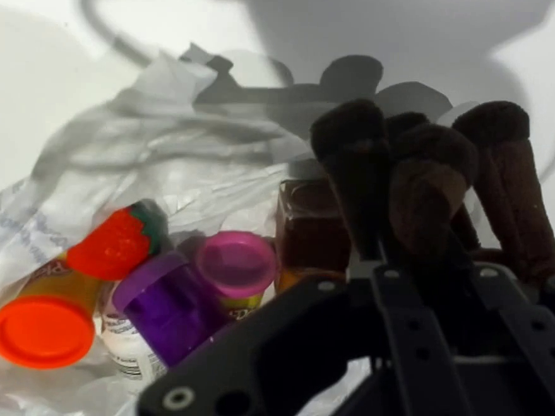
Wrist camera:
**Question:** Is the width of the red strawberry above 1.4 centimetres? Yes or no?
**Answer:** yes

**Question:** What is the depth value of the red strawberry?
**Answer:** Roughly 26.0 centimetres from the viewpoint.

**Question:** Depth-wise, the open bag or the pink-lidded cup: which comes first?
**Answer:** The closer one is the open bag.

